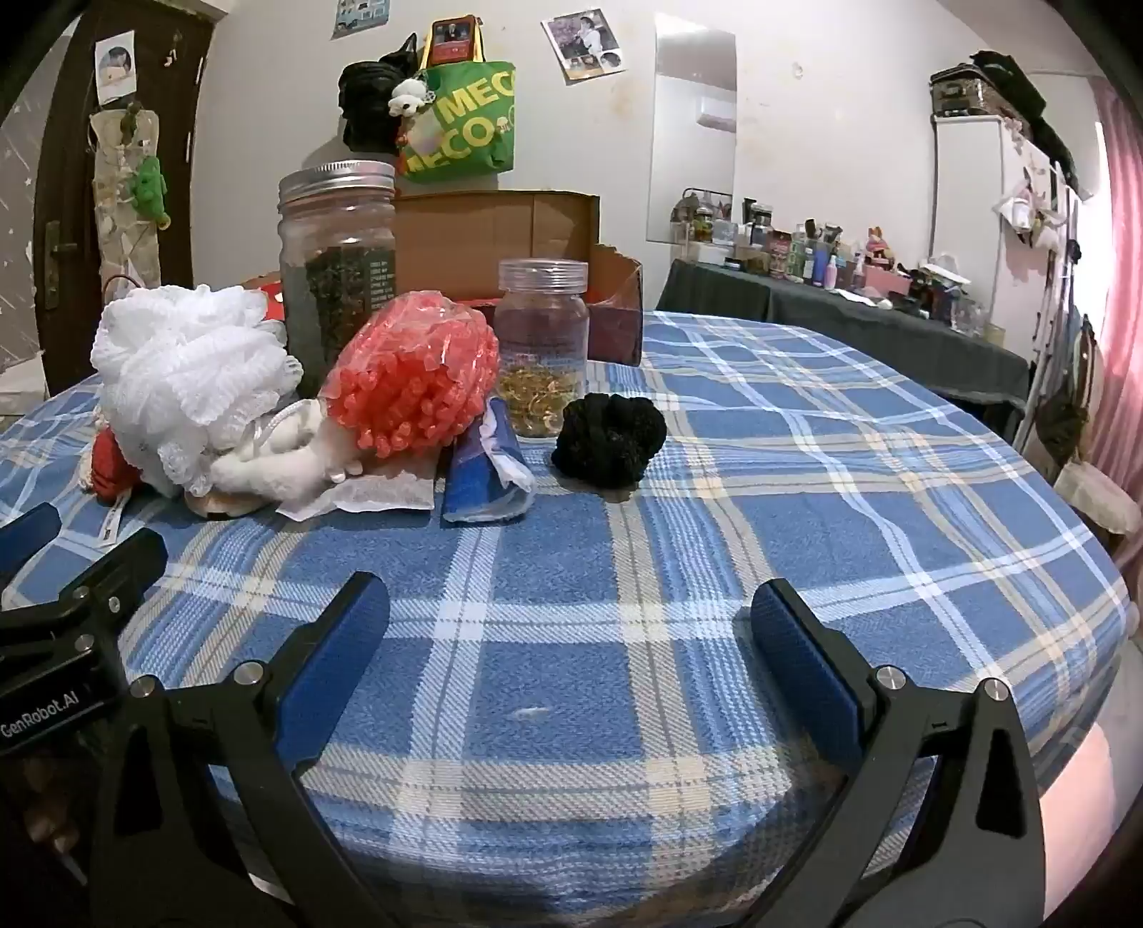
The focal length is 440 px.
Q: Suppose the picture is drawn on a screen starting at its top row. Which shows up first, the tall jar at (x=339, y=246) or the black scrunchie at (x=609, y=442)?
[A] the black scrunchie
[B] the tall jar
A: B
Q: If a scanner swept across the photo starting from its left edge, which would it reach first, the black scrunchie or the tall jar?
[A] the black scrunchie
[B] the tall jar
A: B
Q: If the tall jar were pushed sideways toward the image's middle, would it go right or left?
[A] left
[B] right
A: B
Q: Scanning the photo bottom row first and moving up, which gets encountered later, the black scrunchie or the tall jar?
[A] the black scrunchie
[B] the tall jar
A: B
